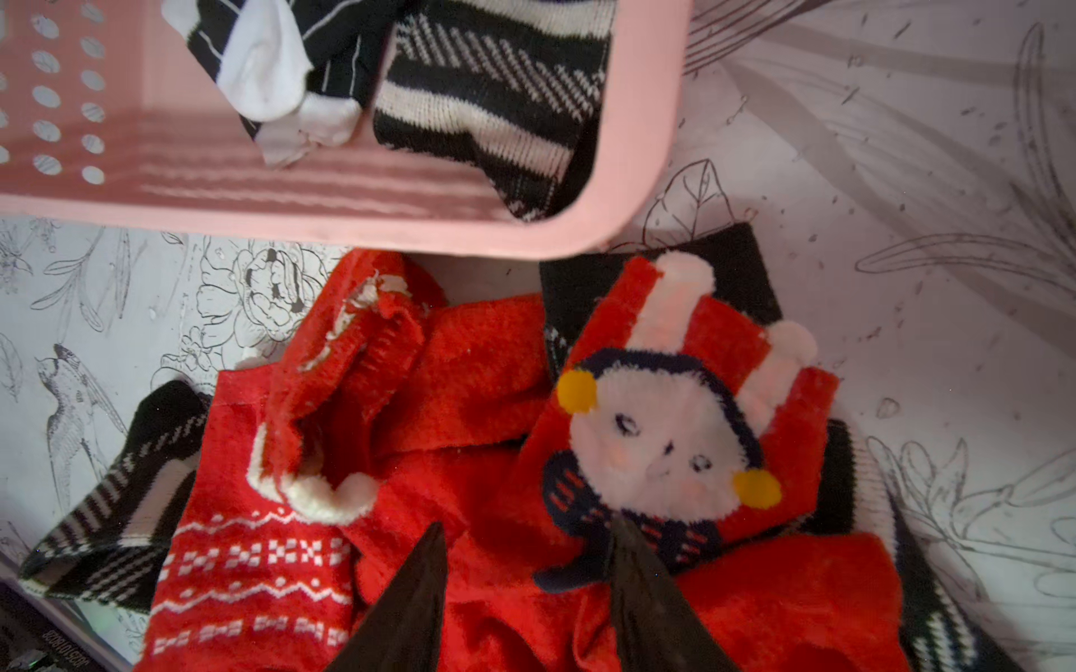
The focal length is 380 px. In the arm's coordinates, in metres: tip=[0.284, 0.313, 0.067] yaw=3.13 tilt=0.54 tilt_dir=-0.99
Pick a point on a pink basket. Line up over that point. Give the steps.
Pink basket: pixel (125, 143)
Spot straight below the gripper: (533, 538)
Error right in the image ≈ -0.247 m
Error up in the image ≈ 0.140 m
Image right, in the arm's axes = (cos(yaw), sin(yaw)) = (cos(3.13), sin(3.13)) = (-1.000, 0.012)
Image up, in the arm's axes = (-sin(yaw), cos(yaw)) = (-0.012, -1.000)
Move = error right · image right + error up · image up = -0.247 · (-1.000, 0.012) + 0.140 · (-0.012, -1.000) = (0.245, -0.143) m
Goal = tip + move = (0.284, 0.313) + (0.245, -0.143) = (0.529, 0.170) m
Length of the move = √(0.245² + (-0.143)²) = 0.284 m
Lined up before the move (within 0.02 m)? 0.284 ≥ 0.02, so no
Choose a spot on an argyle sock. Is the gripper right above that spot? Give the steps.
Argyle sock: pixel (98, 558)
Spot straight below the gripper: (533, 538)
Error right in the image ≈ -0.191 m
Error up in the image ≈ -0.043 m
Image right, in the arm's axes = (cos(yaw), sin(yaw)) = (cos(3.13), sin(3.13)) = (-1.000, 0.012)
Image up, in the arm's axes = (-sin(yaw), cos(yaw)) = (-0.012, -1.000)
Move = error right · image right + error up · image up = -0.191 · (-1.000, 0.012) + (-0.043) · (-0.012, -1.000) = (0.192, 0.041) m
Goal = tip + move = (0.284, 0.313) + (0.192, 0.041) = (0.476, 0.354) m
Length of the move = √(0.192² + 0.041²) = 0.196 m
Lined up (within 0.02 m)? 0.196 ≥ 0.02, so no
